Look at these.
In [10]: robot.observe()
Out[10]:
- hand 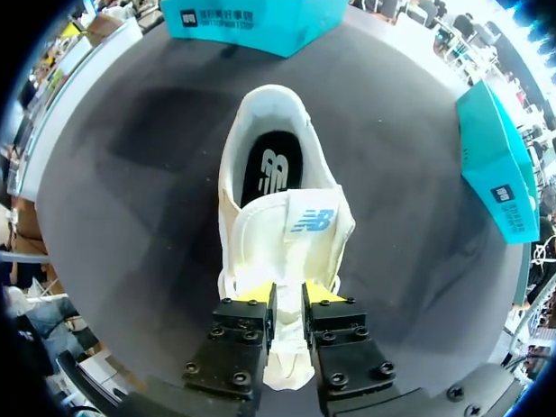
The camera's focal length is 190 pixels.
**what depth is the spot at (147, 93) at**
Close to 249 mm.

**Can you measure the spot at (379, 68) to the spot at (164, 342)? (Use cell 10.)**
That's roughly 626 mm.

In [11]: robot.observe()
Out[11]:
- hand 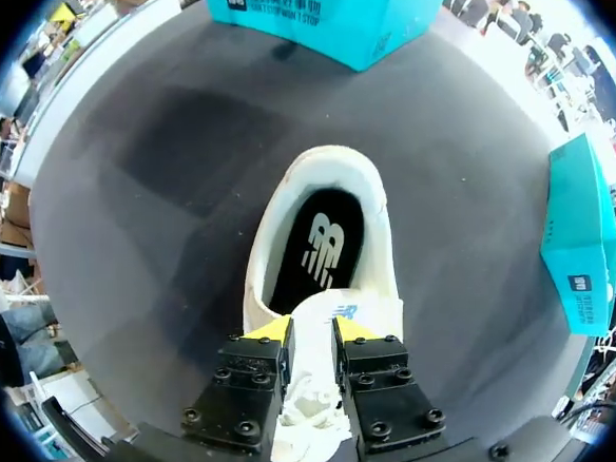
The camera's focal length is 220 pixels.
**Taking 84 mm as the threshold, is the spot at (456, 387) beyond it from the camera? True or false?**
true

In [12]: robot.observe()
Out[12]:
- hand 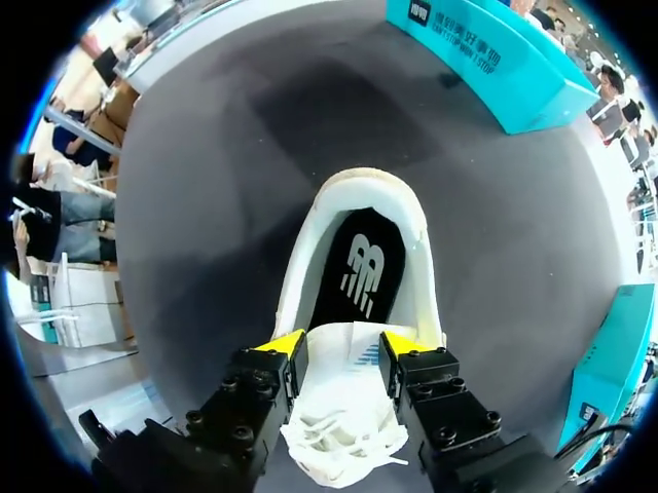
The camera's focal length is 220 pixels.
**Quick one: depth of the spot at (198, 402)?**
The depth is 188 mm.

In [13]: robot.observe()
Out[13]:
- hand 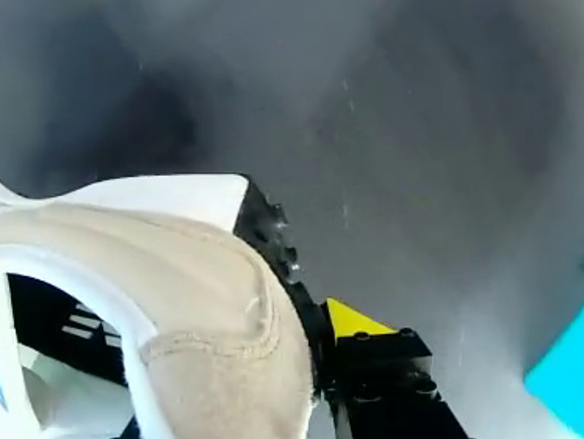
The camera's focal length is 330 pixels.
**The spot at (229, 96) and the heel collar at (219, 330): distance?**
Roughly 115 mm.

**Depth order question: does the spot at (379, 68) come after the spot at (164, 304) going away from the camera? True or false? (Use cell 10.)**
true

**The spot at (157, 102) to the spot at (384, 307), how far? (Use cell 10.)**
roughly 480 mm

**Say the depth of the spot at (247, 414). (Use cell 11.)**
I'd estimate 47 mm.

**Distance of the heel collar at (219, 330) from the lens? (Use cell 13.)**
Looks like 68 mm.

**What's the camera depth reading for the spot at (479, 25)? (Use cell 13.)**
Depth: 146 mm.

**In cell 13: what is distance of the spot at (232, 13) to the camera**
The camera is 137 mm from the spot at (232, 13).

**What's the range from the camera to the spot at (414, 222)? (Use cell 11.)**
Roughly 216 mm.

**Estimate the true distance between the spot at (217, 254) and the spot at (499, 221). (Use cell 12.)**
I get 314 mm.

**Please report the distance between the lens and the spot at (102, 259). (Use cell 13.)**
I'd say 71 mm.

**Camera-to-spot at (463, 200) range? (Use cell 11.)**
The spot at (463, 200) sits about 222 mm away.

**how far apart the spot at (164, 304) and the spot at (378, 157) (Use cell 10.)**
Roughly 357 mm in a straight line.

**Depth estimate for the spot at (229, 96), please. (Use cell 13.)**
That's 147 mm.

